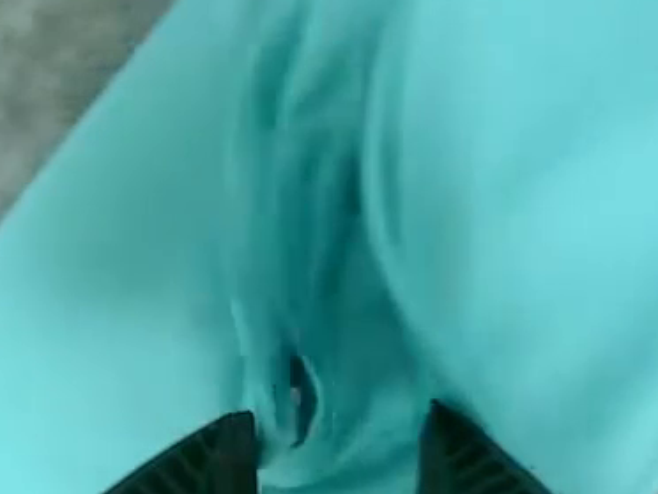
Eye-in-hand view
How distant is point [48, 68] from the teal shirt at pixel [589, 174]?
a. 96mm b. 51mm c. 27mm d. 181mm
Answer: a
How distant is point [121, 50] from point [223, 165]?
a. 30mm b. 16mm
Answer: a
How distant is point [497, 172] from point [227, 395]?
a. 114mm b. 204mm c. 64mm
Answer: c
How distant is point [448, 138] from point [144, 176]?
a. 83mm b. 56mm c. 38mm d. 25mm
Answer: b
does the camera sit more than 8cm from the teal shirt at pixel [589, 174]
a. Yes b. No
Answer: a
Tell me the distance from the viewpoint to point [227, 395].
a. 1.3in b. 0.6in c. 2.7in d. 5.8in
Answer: d
